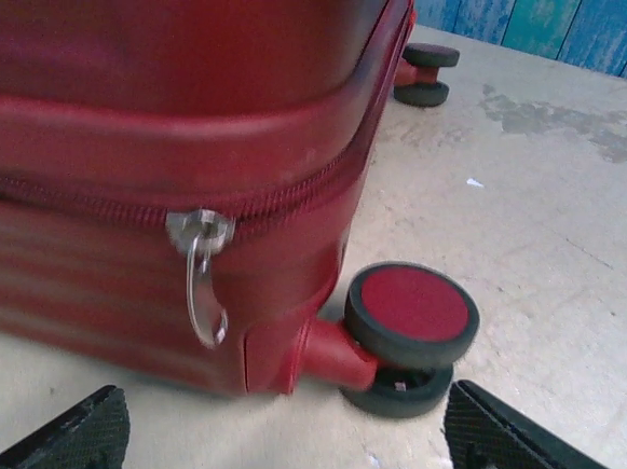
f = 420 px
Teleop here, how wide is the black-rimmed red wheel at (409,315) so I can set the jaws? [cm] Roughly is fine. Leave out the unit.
5

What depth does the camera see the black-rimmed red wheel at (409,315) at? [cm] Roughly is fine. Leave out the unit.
17

